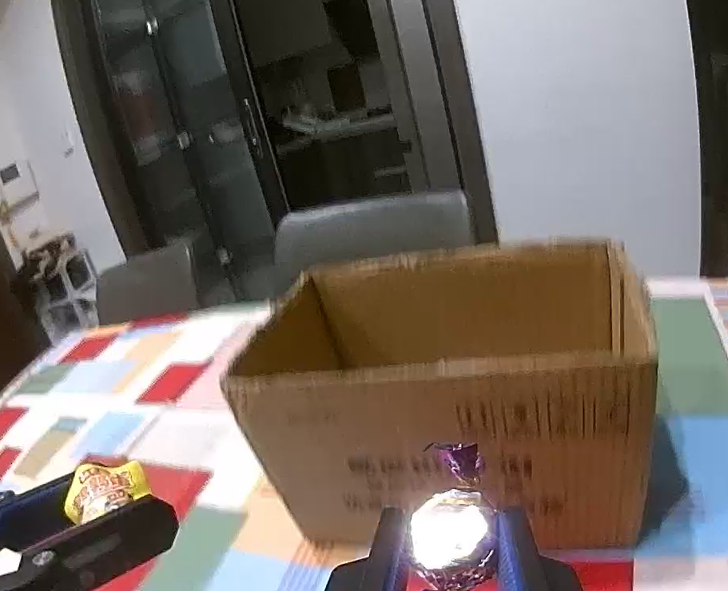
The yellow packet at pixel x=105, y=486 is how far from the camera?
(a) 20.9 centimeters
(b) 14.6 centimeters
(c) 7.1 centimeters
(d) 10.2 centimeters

b

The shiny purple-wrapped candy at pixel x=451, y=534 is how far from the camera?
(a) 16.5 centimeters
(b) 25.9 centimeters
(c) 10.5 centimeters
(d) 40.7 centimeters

c

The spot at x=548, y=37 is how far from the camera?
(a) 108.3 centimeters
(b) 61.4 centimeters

a

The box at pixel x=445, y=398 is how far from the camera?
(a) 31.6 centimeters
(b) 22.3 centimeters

b

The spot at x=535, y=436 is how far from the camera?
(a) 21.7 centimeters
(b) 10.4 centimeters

a

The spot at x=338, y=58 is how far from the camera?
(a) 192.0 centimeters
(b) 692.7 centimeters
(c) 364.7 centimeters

c

